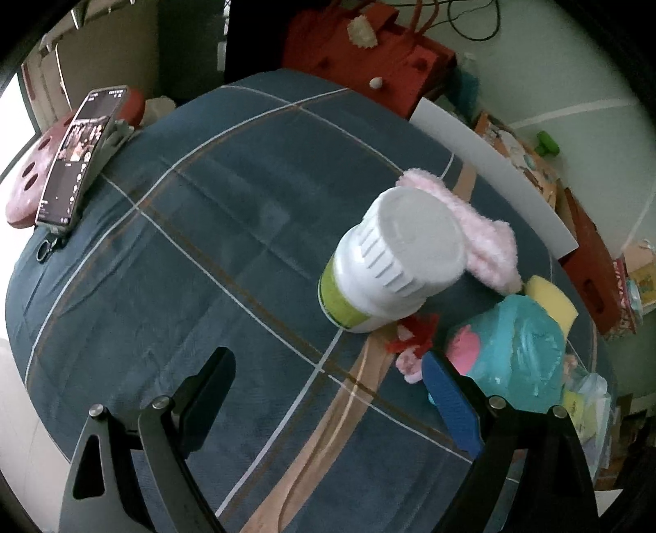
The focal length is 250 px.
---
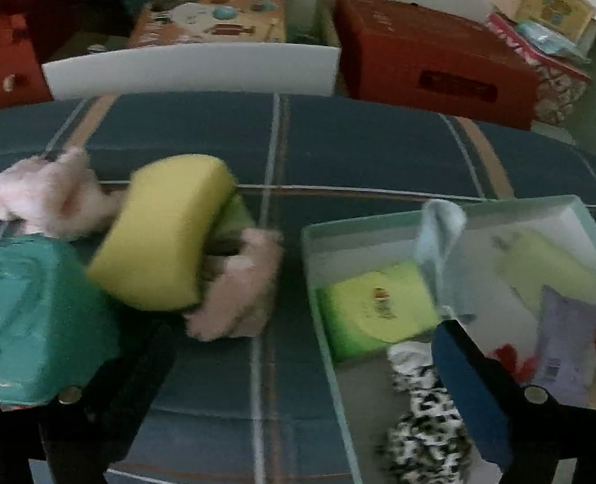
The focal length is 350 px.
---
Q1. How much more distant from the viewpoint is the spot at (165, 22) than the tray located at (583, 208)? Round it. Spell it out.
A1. six inches

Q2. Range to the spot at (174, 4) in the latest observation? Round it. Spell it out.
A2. seventeen inches

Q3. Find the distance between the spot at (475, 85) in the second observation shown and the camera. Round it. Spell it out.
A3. eighteen inches

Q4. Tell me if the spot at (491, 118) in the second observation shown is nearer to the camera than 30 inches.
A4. yes

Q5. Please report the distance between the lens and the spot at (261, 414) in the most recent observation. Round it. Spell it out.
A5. seven inches

